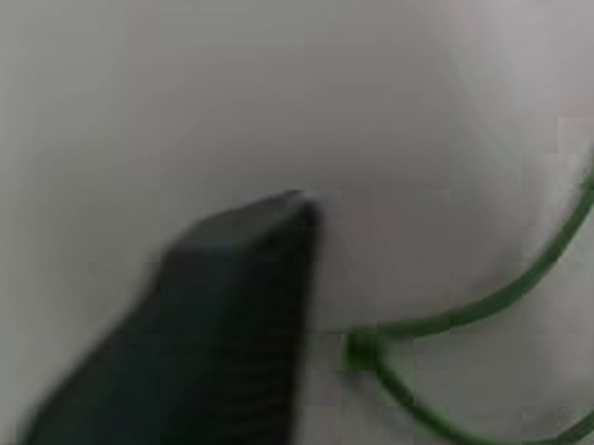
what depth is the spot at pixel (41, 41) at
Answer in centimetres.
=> 10.2
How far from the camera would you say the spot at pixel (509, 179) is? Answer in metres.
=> 0.111
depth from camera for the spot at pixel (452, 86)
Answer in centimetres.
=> 11.2
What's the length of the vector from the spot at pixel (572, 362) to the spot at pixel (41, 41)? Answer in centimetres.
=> 7.2
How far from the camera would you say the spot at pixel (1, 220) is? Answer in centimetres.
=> 9.7
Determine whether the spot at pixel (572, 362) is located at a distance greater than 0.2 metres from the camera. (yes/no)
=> No.
